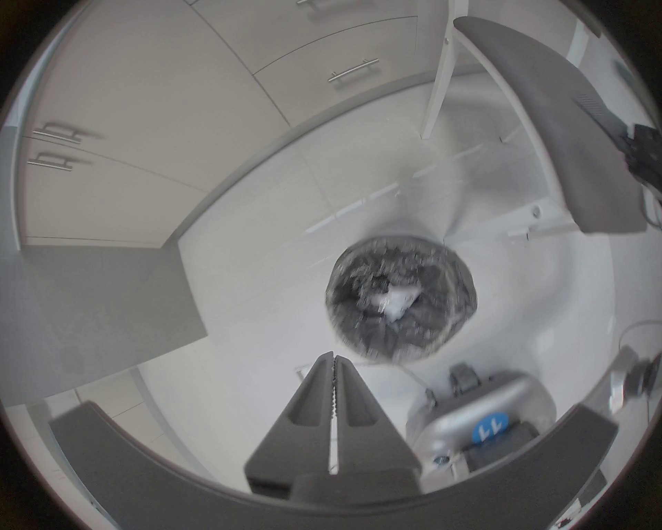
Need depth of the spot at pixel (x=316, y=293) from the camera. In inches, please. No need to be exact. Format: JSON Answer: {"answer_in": 23}
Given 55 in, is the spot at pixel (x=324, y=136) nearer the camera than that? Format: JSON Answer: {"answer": true}
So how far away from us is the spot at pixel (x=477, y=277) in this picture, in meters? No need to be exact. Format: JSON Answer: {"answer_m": 0.46}
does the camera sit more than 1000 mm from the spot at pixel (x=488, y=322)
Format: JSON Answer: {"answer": false}
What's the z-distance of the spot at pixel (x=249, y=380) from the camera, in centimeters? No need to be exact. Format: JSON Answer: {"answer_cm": 66}
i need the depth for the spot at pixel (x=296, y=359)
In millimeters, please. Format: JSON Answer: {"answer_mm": 607}
